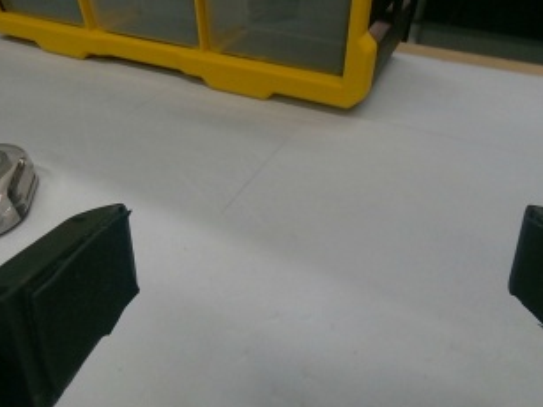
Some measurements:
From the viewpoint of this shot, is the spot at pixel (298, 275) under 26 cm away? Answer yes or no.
yes
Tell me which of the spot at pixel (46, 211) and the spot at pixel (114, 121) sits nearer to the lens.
The spot at pixel (46, 211).
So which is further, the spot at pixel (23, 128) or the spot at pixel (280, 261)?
The spot at pixel (23, 128) is more distant.
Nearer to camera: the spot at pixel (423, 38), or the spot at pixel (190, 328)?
Going with the spot at pixel (190, 328).
